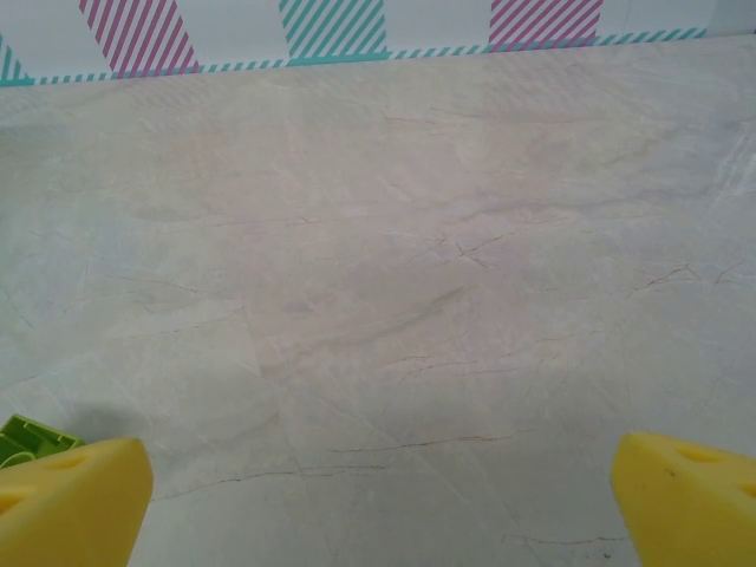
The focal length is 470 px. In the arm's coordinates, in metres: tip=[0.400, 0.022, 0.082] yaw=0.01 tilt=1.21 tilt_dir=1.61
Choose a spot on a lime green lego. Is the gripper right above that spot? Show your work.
Lime green lego: pixel (27, 440)
Going straight down, the gripper lands at: (397, 550)
Error right in the picture ~ -0.127 m
Error up in the picture ~ 0.032 m
Picture right, in the arm's axes = (cos(yaw), sin(yaw)) = (cos(0.01), sin(0.01)) = (1.000, 0.010)
Picture up, in the arm's axes = (-sin(yaw), cos(yaw)) = (-0.010, 1.000)
Move = error right * picture right + error up * picture up = -0.127 * (1.000, 0.010) + 0.032 * (-0.010, 1.000) = (-0.127, 0.031) m
New position = tip + move = (0.400, 0.022) + (-0.127, 0.031) = (0.273, 0.053) m
Distance to move = sqrt((-0.127)**2 + 0.031**2) = 0.131 m
Lined up (within 0.02 m)? 0.131 >= 0.02, so no
